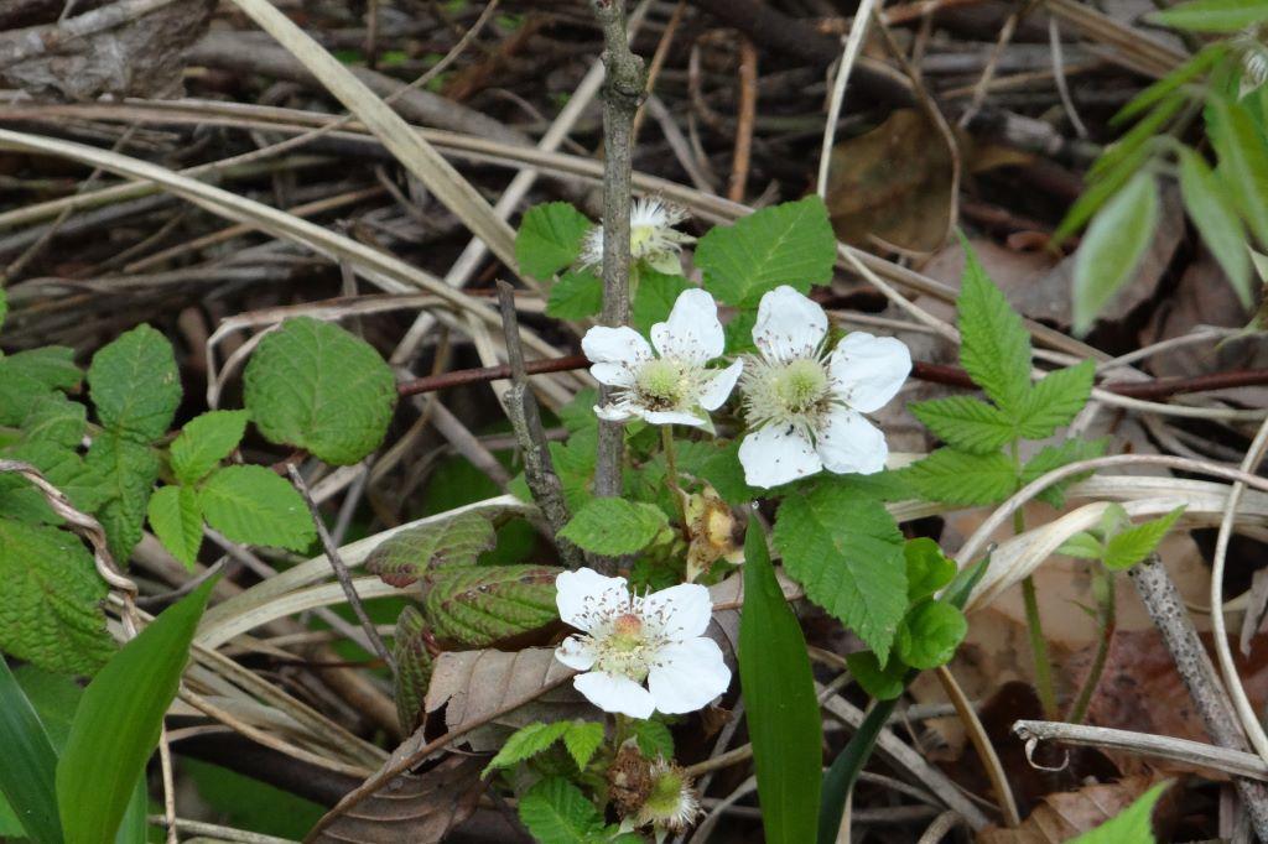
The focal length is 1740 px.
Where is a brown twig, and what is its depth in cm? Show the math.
Location: (533, 433)
Opposite edges: (497, 284), (571, 568)
Apparent size = √((571 − 497)² + (568 − 284)²) = 293 px
Actual size ≈ 6.1 cm
Depth = focal length × actual size ÷ apparent size = 1740 × 6.1 ÷ 293 = 36.2 cm
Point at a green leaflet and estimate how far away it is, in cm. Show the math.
Location: (846, 559)
Opposite edges: (805, 494), (893, 639)
Apparent size = √((893 − 805)² + (639 − 494)²) = 170 px
Actual size ≈ 3.3 cm
Depth = focal length × actual size ÷ apparent size = 1740 × 3.3 ÷ 170 = 33.8 cm
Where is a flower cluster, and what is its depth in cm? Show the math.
Location: (770, 383)
Opposite edges: (582, 348), (882, 406)
Apparent size = √((882 − 582)² + (406 − 348)²) = 306 px
Actual size ≈ 6.0 cm
Depth = focal length × actual size ÷ apparent size = 1740 × 6.0 ÷ 306 = 34.1 cm
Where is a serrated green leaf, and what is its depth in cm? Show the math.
Location: (992, 338)
Opposite edges: (964, 243), (1016, 417)
Apparent size = √((1016 − 964)² + (417 − 243)²) = 182 px
Actual size ≈ 3.9 cm
Depth = focal length × actual size ÷ apparent size = 1740 × 3.9 ÷ 182 = 37.3 cm
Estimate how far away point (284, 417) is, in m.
0.404
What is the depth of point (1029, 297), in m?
0.472
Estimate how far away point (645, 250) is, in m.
0.377
